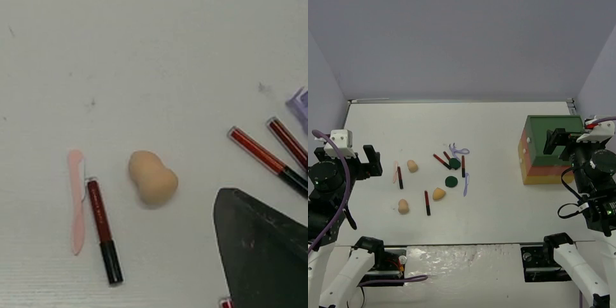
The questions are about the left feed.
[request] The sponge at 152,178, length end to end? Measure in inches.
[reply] 2.1in end to end.
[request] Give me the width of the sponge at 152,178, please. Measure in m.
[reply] About 0.036m.
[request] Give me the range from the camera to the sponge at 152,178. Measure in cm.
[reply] 46.1cm or so.
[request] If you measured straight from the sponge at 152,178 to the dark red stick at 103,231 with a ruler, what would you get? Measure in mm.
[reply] About 66mm apart.
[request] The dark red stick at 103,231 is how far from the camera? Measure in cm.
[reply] Around 46.0cm.
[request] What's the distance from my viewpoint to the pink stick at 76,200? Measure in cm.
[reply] It's about 48.2cm away.
